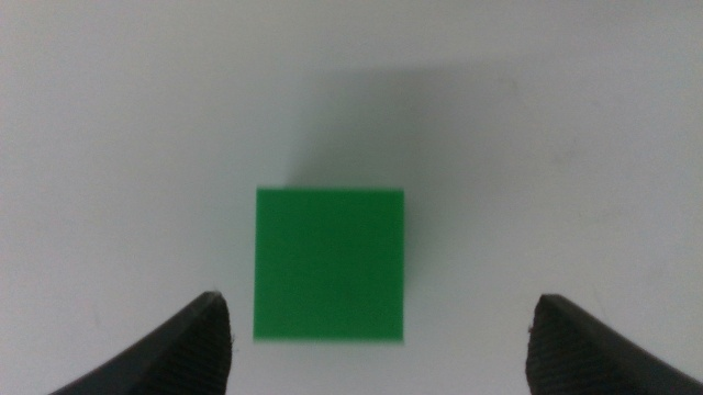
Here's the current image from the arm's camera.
The green cube is roughly 0.054 m across.
Seen from the camera, the green cube lies at a depth of 0.165 m.
